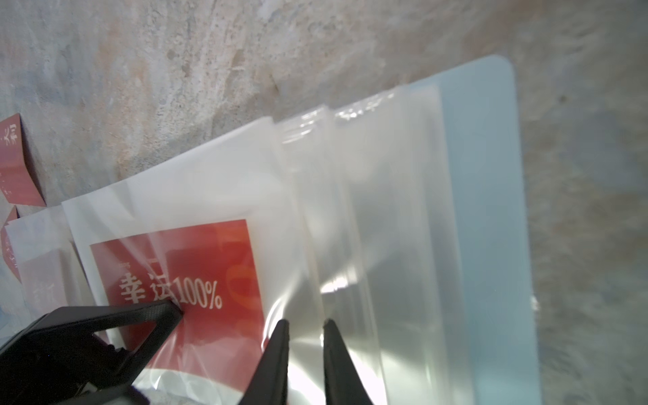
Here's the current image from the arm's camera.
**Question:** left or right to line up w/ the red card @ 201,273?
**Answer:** left

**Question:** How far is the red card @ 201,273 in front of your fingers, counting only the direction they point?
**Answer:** 3.4 cm

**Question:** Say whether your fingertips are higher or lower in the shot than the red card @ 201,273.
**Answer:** lower

